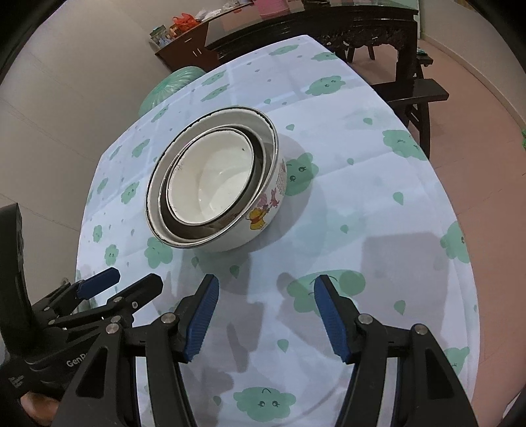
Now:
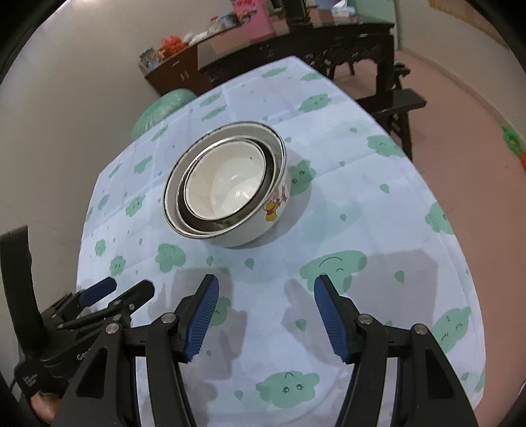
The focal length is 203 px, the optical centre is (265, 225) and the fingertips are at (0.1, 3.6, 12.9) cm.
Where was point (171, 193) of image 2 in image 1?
[155, 189]
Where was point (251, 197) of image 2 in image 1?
[236, 200]
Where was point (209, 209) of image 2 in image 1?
[196, 207]
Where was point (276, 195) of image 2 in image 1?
[263, 201]
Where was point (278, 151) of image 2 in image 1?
[270, 145]
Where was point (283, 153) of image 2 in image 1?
[274, 147]
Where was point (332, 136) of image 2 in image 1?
[342, 126]
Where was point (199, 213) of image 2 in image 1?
[179, 216]
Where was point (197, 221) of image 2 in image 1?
[177, 224]
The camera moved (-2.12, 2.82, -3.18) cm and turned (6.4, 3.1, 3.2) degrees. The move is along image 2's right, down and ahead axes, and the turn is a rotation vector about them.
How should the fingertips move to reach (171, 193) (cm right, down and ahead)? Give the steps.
Same point in image 1: (155, 189)
Lens distortion: too large to triangulate
Depth by eye ≈ 23.8 cm
Right of the camera ≈ -12.0 cm
Down from the camera ≈ -4.1 cm
From the fingertips = (right, down, depth) - fingertips = (-12.0, -4.1, 23.8) - (0.1, 3.6, 12.9) = (-12.1, -7.7, 10.9) cm
Between the fingers? no
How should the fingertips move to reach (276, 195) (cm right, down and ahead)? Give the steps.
Same point in image 1: (263, 201)
Lens distortion: small
With the camera's turn undone = (263, 201) rotated by (-6.4, -3.1, -3.2) degrees = (251, 224)
Parallax in y = 224 - 195 = 29 px
Pixels from centre = 224 - 225 = -1 px
Depth = (focal length * move down - pixels from centre * move ahead) / parallax = (203 * 2.82 - (-1) * (-3.18)) / 29 = (572.46 - 3.18) / 29 = 569.28 / 29 = 19.6 cm
Right of the camera = (x - centre x) * depth / focal length = (276 - 265) * 19.6 / 203 = 1.1 cm
Down from the camera = (y - centre y) * depth / focal length = (195 - 225) * 19.6 / 203 = -2.9 cm
From the fingertips = (right, down, depth) - fingertips = (1.1, -2.9, 19.6) - (0.1, 3.6, 12.9) = (1.0, -6.5, 6.7) cm
Between the fingers? no
